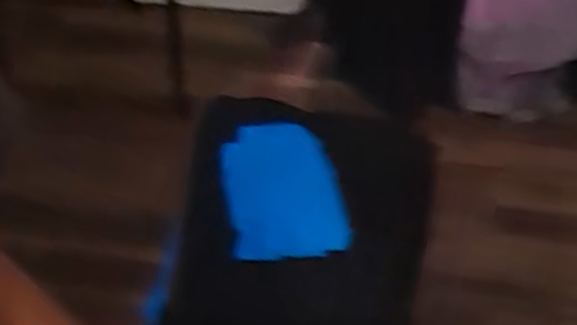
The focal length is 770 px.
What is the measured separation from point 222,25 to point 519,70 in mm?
812

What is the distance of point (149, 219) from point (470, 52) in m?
0.96

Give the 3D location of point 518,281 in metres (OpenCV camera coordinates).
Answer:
(0.557, 0.290, 1.866)

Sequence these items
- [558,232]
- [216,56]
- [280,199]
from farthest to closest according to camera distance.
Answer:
[216,56] → [558,232] → [280,199]

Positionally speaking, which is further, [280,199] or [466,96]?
[466,96]

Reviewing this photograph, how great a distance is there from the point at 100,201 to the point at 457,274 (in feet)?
3.07

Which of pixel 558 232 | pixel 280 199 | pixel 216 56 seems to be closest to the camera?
pixel 280 199

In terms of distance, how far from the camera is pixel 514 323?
6.041 feet

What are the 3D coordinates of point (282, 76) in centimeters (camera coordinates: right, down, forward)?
(-1.8, -23.2, 210.5)

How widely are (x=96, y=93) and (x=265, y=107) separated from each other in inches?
40.26

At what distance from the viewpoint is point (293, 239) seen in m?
1.16

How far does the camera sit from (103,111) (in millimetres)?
2183

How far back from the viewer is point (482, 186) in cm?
195.2

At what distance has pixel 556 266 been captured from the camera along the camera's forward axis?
1.85 metres

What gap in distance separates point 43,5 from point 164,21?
1.255 ft

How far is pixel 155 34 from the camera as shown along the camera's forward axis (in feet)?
7.24

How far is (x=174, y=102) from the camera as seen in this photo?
7.002ft

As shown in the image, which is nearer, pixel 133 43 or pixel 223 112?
pixel 223 112

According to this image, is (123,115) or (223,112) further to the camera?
(123,115)

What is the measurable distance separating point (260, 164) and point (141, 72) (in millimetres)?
1071

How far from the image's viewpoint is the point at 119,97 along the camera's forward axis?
2.19 m

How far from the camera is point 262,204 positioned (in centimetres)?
118.6

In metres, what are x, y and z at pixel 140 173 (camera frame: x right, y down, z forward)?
(-0.414, 0.031, 2.144)
